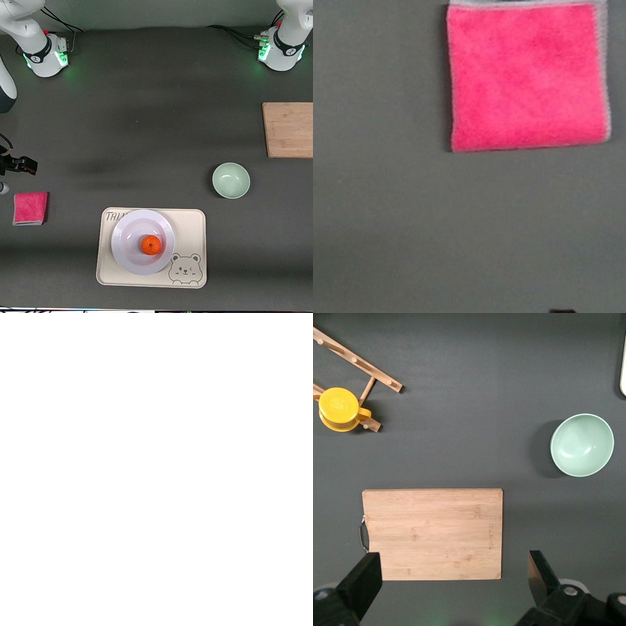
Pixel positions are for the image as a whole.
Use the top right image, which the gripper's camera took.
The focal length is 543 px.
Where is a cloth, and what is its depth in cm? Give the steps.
Position in the image: (530, 73)
Edges: (450, 71), (605, 65)
Size in the image = √((605 − 450)² + (71 − 65)²) = 155 px
Real size ≈ 11.8 cm
Distance = focal length × real size ÷ size in the image = 543 × 11.8 ÷ 155 = 41.3 cm
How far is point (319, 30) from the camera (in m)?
0.419
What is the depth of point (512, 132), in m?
0.416
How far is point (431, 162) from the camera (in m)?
0.436
